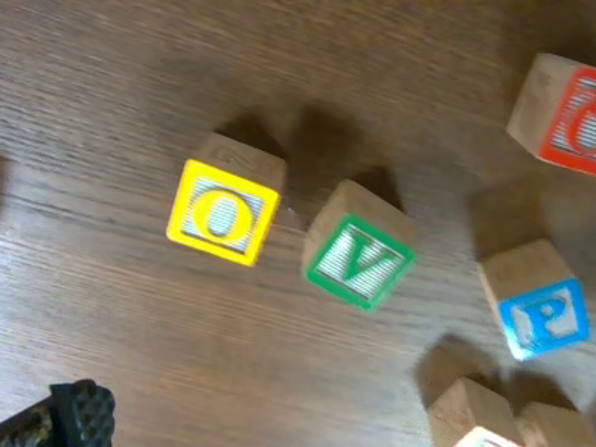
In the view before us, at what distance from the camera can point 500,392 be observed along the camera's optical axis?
0.230 m

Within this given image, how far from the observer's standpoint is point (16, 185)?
0.200 meters

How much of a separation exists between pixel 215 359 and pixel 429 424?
0.106 m

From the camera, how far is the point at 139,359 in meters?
0.235

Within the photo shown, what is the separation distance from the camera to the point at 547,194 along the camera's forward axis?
18.4 cm

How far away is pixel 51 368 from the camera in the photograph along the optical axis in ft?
0.793

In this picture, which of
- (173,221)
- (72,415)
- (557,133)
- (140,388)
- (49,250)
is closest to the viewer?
(72,415)

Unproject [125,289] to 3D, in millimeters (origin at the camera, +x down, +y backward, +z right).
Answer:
(28, -218, -72)

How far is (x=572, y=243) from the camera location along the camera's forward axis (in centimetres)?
19.2

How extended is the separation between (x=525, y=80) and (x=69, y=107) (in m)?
0.161

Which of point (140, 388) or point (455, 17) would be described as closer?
point (455, 17)

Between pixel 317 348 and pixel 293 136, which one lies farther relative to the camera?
pixel 317 348

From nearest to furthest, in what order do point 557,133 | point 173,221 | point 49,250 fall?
point 557,133 → point 173,221 → point 49,250

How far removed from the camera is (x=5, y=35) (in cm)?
17.6

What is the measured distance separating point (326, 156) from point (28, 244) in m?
0.126

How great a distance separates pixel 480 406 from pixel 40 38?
22.4cm

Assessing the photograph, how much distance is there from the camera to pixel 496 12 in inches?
6.21

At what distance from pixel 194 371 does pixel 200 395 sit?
0.016m

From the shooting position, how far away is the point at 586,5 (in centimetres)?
15.4

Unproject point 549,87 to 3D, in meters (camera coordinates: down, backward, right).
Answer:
(-0.043, -0.148, 0.079)

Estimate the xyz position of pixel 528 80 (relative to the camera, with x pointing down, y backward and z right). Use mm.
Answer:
(-50, -164, 80)

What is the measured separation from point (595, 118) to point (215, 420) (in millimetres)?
214

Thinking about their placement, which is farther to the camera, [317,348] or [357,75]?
[317,348]
